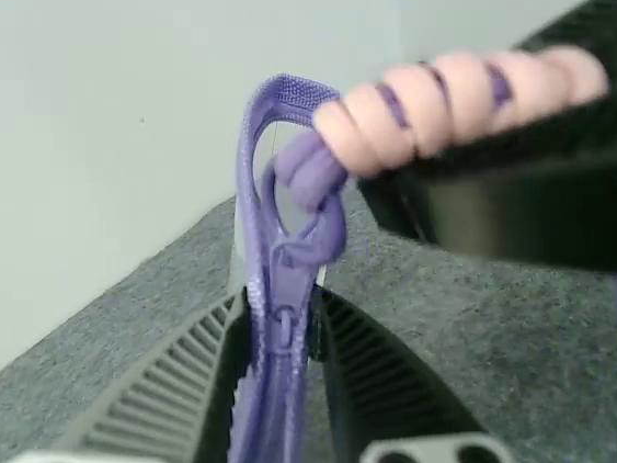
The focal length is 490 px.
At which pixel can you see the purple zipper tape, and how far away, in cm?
(273,286), 12.8 cm

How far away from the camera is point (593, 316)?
30.4 centimetres

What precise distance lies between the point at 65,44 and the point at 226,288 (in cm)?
26.3

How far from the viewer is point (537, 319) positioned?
31.4 centimetres

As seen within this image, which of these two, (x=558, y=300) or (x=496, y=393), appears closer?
(x=496, y=393)

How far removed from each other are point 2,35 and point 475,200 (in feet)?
1.514

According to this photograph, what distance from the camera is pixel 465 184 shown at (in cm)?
7.6

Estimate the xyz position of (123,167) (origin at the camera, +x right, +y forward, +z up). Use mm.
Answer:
(-188, 496, 65)

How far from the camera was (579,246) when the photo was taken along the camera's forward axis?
71 millimetres

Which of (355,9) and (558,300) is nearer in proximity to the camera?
(558,300)

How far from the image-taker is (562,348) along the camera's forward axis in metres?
0.292

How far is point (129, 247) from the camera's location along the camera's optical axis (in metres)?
0.517

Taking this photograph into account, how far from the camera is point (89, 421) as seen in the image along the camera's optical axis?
8.5 centimetres

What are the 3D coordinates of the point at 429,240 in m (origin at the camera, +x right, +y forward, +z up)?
(0.022, 0.089, -0.002)

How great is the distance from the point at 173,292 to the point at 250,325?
14.17 inches

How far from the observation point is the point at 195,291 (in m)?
0.454

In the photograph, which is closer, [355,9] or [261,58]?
[261,58]
